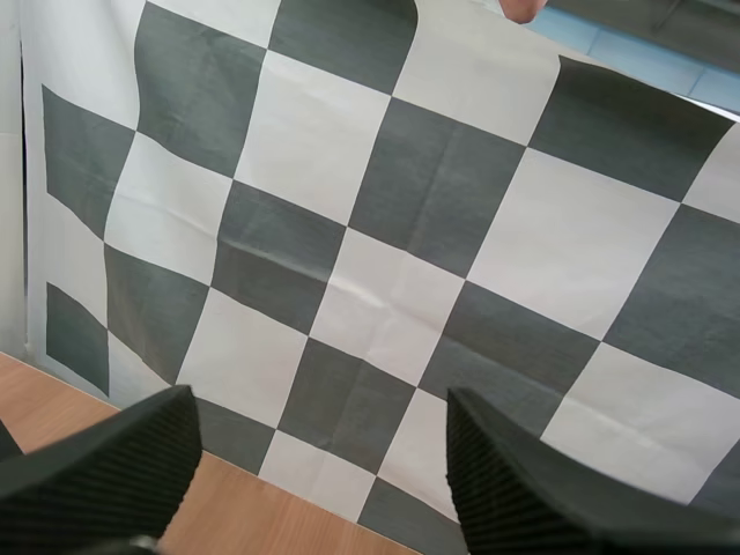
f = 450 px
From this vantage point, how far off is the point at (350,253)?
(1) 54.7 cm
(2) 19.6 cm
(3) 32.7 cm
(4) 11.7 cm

1

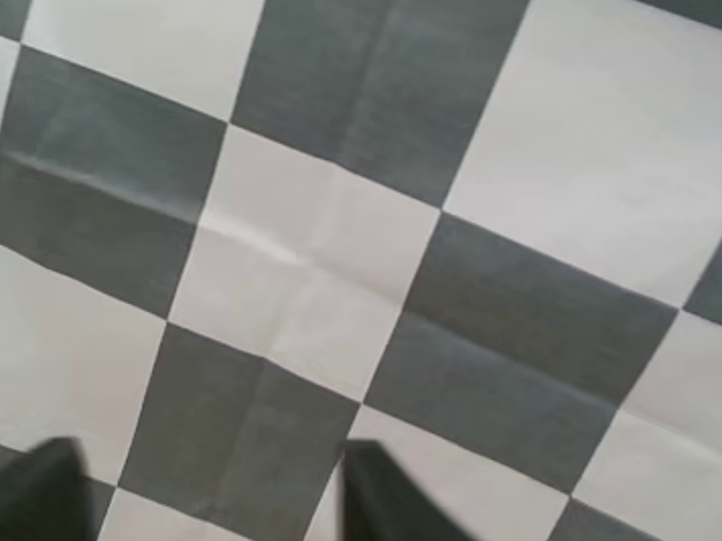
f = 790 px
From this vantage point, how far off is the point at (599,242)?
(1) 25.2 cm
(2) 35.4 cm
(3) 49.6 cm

3

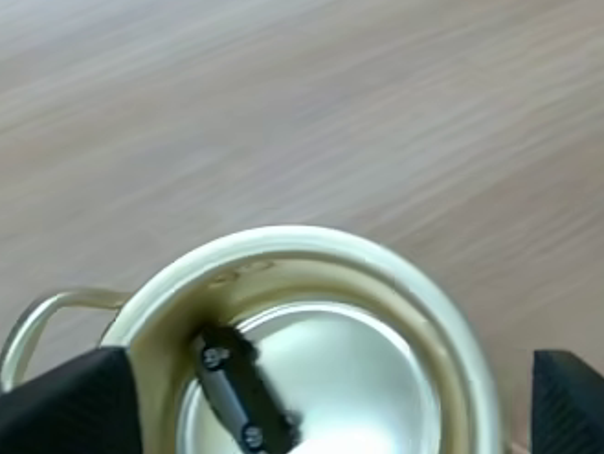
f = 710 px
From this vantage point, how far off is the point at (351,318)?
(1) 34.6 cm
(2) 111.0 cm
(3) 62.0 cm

1

